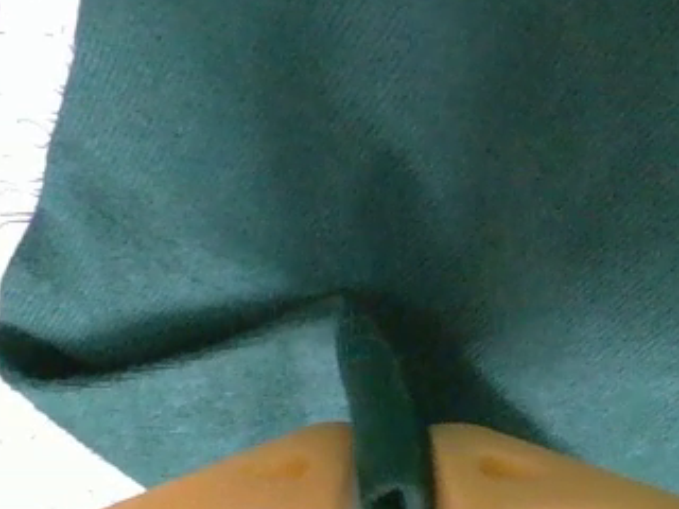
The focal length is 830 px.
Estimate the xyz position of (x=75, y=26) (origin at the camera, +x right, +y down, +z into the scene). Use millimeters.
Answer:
(-28, -24, 87)

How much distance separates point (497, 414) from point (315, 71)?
5.5 centimetres

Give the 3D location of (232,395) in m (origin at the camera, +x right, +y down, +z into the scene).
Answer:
(-0.014, 0.019, 0.117)

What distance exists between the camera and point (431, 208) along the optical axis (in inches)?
3.76

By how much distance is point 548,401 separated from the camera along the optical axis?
111 mm

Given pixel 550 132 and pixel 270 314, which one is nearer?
pixel 550 132

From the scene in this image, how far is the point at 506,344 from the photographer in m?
0.106

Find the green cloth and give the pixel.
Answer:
(385, 389)

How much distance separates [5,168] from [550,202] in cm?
6.5

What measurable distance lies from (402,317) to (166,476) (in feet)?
0.163

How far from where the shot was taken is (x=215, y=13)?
84 mm

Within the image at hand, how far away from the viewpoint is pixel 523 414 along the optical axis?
0.114 m

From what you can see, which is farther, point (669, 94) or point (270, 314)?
point (270, 314)

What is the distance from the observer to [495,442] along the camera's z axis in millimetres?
86

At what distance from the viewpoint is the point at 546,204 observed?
9.3 centimetres

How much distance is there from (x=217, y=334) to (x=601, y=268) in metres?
0.050

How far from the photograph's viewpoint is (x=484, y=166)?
0.298ft

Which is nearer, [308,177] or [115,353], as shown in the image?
[308,177]
